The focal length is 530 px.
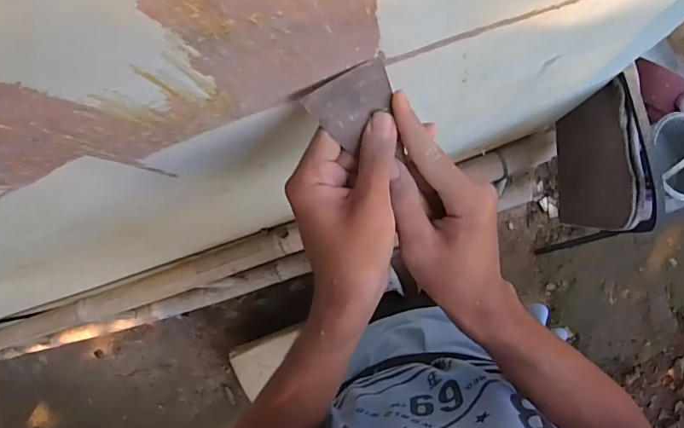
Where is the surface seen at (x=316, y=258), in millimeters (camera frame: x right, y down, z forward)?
(-16, 29, 340)

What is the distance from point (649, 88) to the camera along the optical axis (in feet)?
3.611

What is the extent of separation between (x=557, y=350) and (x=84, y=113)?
14.09 inches

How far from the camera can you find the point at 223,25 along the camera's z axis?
0.690ft

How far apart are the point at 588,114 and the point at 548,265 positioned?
2.660ft

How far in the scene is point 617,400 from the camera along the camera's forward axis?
36.7 cm

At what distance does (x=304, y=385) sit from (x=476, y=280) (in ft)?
0.467

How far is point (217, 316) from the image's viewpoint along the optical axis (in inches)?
66.06

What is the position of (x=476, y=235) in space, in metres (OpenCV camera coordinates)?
(0.090, 0.014, 0.341)

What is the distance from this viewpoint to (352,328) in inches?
13.89

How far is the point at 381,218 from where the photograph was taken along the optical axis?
0.333 metres

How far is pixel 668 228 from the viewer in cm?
156.5

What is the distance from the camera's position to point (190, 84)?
25.9 cm

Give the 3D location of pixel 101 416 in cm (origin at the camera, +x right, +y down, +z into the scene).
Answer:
(-89.1, 78.6, 173.9)

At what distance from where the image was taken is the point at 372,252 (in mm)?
333
